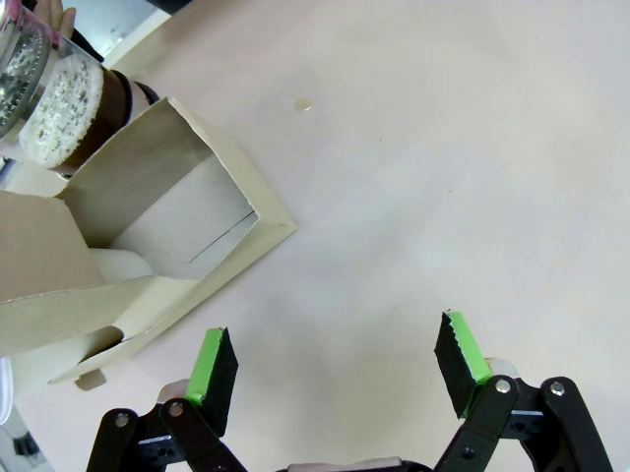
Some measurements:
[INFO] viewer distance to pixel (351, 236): 24.2 centimetres
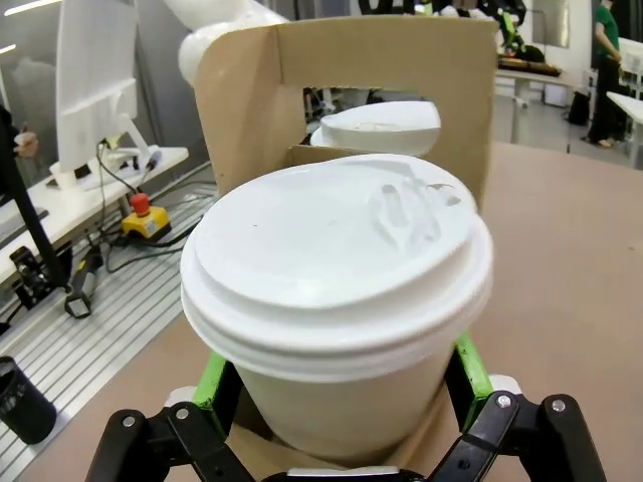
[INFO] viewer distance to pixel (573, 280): 29.7 centimetres
